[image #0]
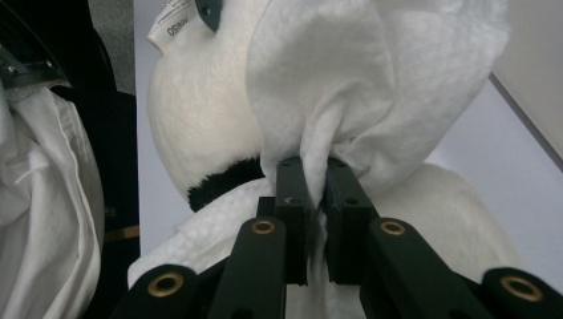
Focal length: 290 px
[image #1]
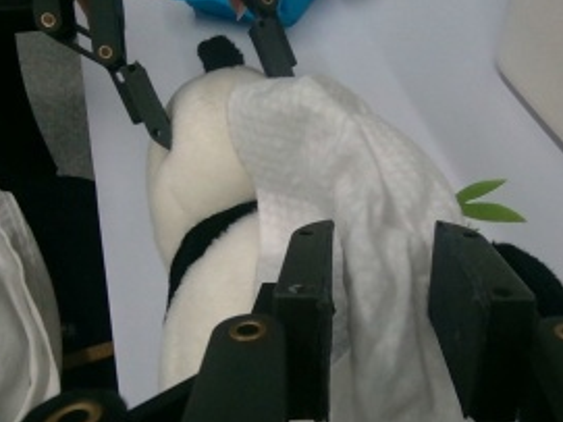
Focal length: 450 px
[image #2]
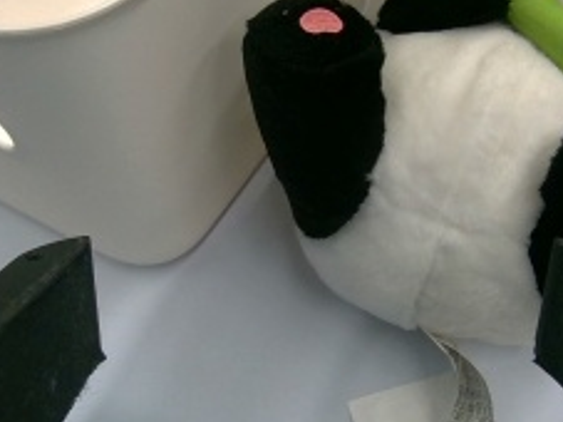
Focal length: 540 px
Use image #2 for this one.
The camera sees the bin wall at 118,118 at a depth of 17.1 centimeters.
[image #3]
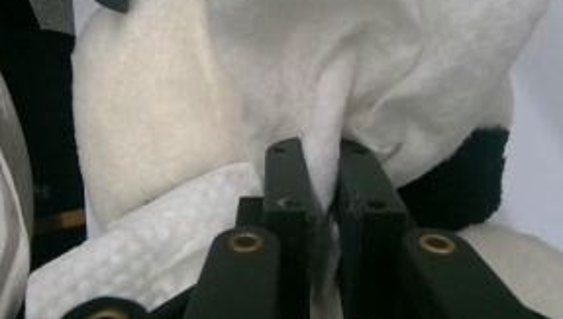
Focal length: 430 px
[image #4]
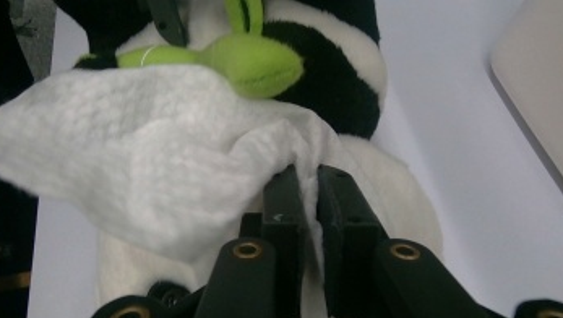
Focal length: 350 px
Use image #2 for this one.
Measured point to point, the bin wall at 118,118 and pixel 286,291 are 12.2 centimeters apart.
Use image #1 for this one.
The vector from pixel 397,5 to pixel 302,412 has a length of 45.2 centimeters.
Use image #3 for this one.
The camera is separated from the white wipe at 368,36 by 9.6 centimeters.
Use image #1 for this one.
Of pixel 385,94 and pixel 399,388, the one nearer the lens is pixel 399,388.
